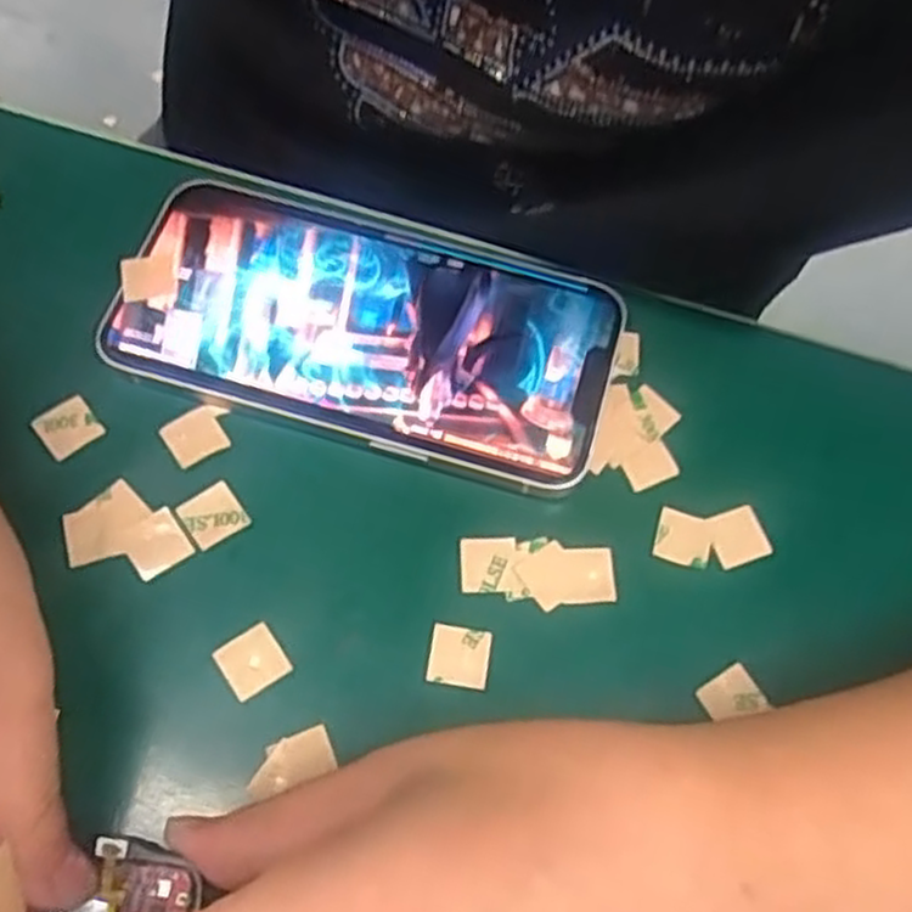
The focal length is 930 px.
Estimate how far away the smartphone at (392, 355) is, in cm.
27.8
